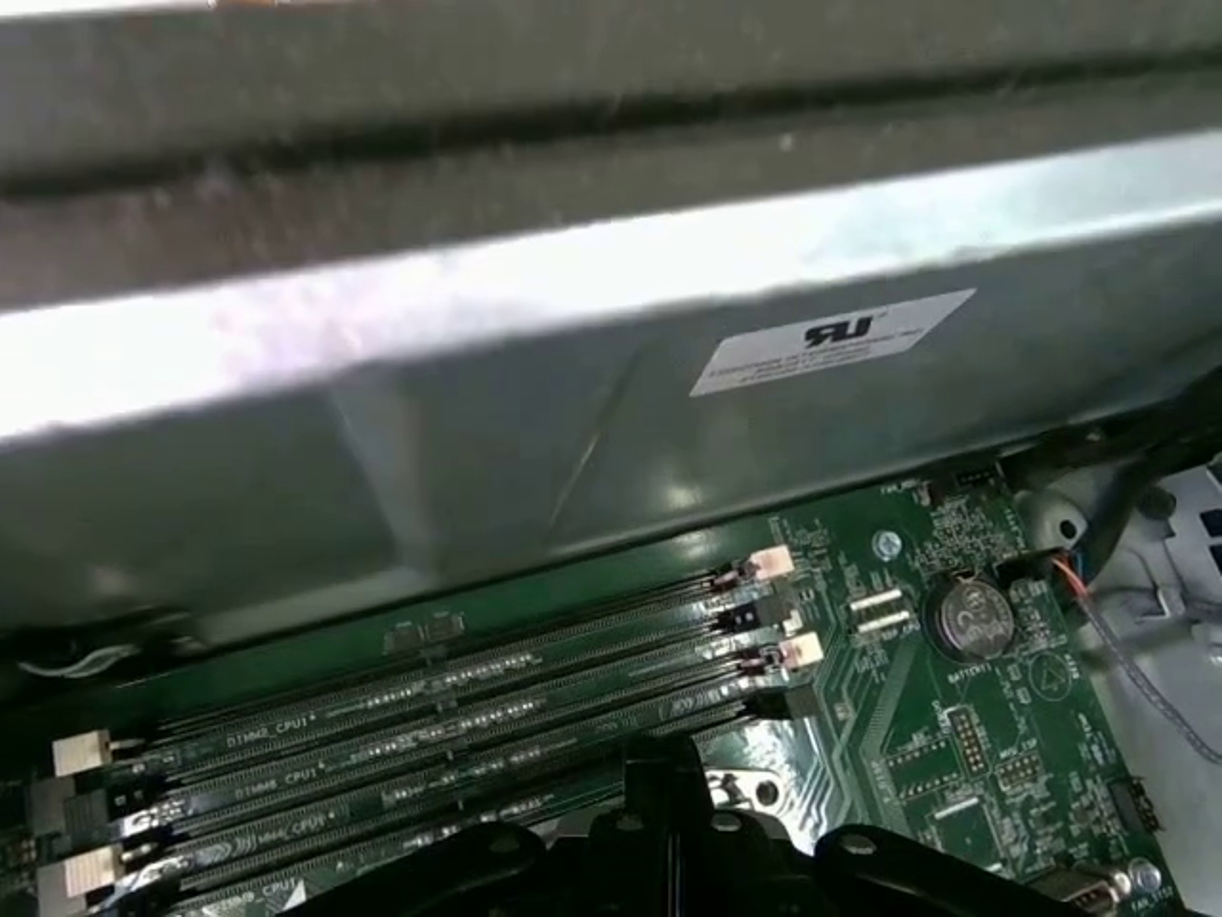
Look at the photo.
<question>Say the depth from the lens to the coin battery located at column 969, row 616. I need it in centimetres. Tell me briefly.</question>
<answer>Maybe 19.0 cm.</answer>
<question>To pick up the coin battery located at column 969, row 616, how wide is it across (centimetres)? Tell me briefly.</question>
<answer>Maybe 2.2 cm.</answer>
